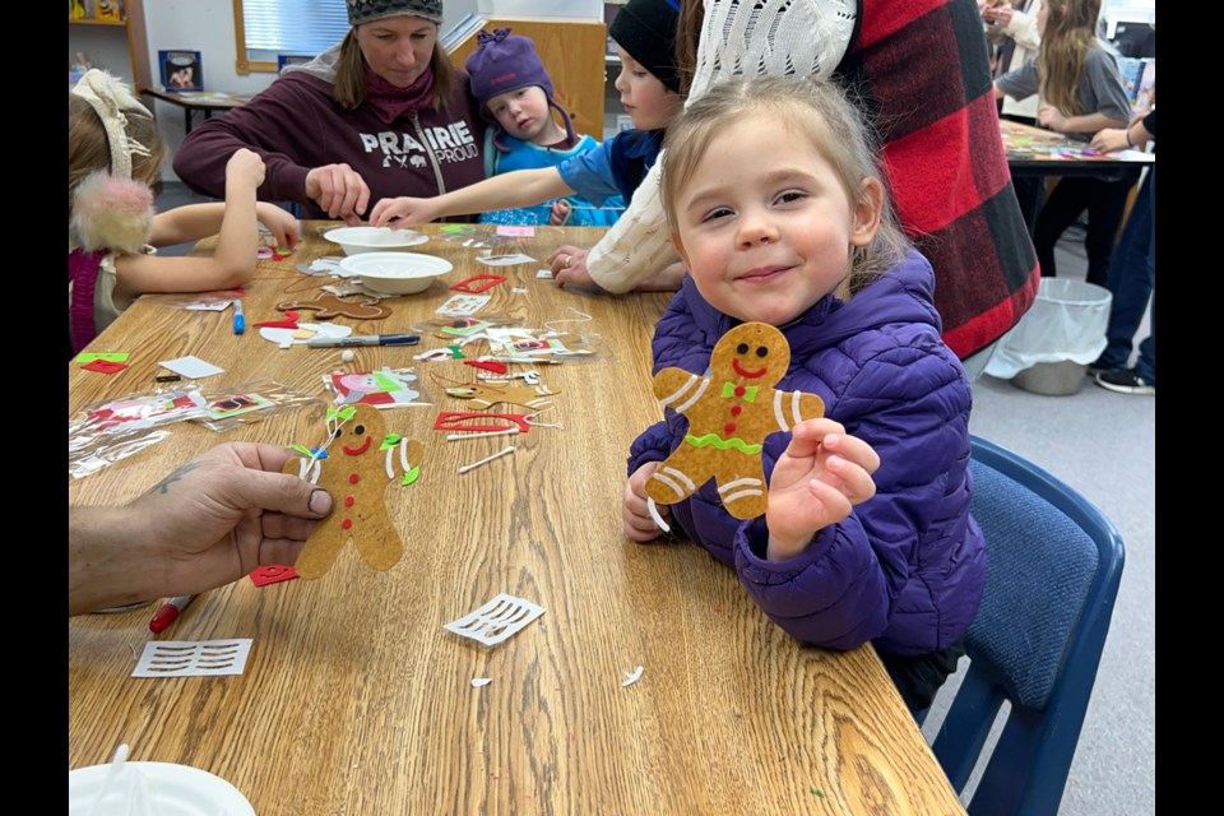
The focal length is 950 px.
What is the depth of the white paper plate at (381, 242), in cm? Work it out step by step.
Edge pixels: (325, 239), (426, 235)
Physical size: about 23.0 cm
Size in the image = sqrt((426 - 325)^2 + (239 - 235)^2) = 101 px
Distance from the camera = focal length * physical size / size in the image = 950 * 23.0 / 101 = 216.3 cm
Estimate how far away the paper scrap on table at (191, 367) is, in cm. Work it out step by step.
Edge pixels: (159, 364), (224, 371)
Physical size: about 10.2 cm
Size in the image = sqrt((224 - 159)^2 + (371 - 364)^2) = 65 px
Distance from the camera = focal length * physical size / size in the image = 950 * 10.2 / 65 = 149.1 cm
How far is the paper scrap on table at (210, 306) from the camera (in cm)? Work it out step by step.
Edge pixels: (185, 306), (230, 306)
Physical size: about 8.4 cm
Size in the image = 230 - 185 = 45 px
Distance from the camera = focal length * physical size / size in the image = 950 * 8.4 / 45 = 177.3 cm
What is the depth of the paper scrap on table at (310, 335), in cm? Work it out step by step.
Edge pixels: (262, 338), (351, 329)
Physical size: about 15.5 cm
Size in the image = sqrt((351 - 262)^2 + (338 - 329)^2) = 89 px
Distance from the camera = focal length * physical size / size in the image = 950 * 15.5 / 89 = 165.4 cm
